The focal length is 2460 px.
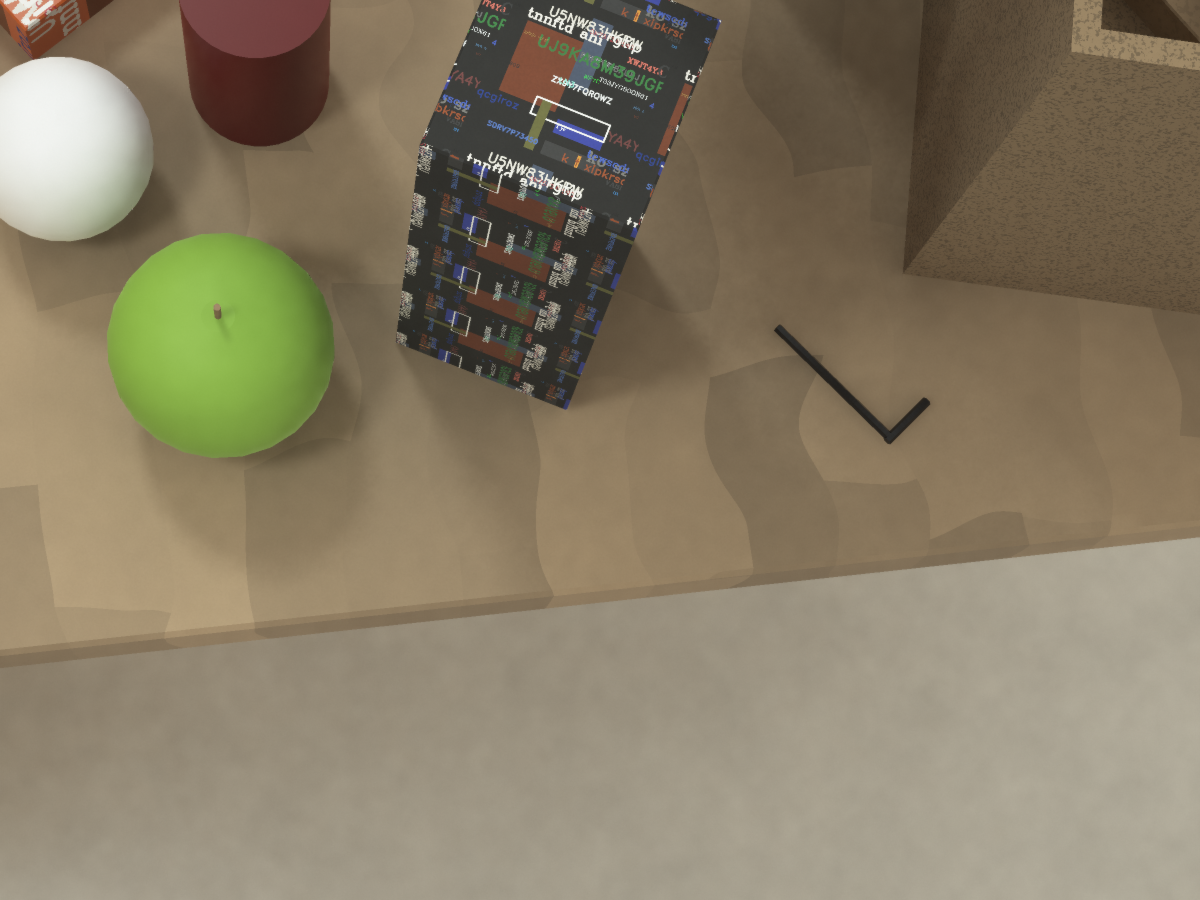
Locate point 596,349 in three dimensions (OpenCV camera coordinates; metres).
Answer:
(-0.001, -0.038, 0.938)

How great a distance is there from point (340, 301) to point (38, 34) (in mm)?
150

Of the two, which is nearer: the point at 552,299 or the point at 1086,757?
the point at 552,299

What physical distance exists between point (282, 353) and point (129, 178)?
0.302 feet

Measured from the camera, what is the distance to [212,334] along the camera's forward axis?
2.776 ft

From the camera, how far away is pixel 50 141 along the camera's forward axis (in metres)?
0.86

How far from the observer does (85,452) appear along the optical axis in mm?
906

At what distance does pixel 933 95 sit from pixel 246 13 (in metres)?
0.27

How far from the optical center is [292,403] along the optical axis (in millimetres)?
864

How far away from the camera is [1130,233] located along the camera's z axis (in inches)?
35.10

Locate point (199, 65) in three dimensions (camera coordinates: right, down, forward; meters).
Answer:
(-0.144, -0.139, 0.888)

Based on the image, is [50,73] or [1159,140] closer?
[1159,140]

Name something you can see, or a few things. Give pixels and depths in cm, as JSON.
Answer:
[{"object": "ball", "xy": [70, 149], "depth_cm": 86.7}, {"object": "box", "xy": [542, 181], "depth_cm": 72.9}]

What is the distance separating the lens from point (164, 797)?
1.77 metres

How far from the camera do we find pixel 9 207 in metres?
0.88

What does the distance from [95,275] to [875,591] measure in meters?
1.03

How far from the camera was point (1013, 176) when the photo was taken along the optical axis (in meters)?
0.85

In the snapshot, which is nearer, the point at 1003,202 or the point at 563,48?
the point at 563,48
